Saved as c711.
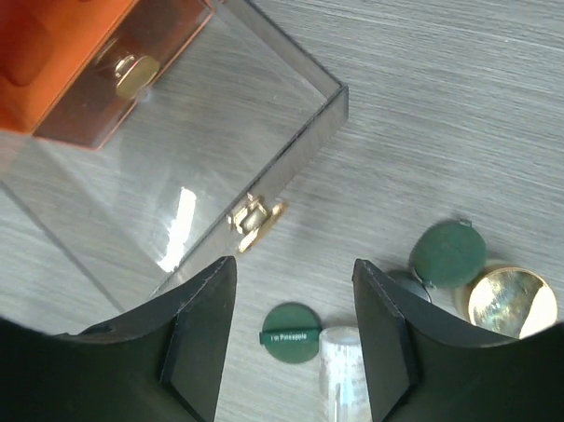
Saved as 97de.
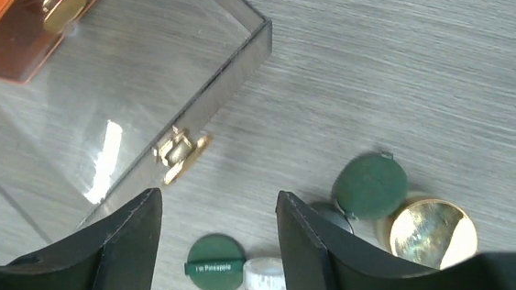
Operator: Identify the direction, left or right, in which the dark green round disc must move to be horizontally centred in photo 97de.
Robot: left
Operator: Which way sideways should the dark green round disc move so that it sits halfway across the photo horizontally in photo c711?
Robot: left
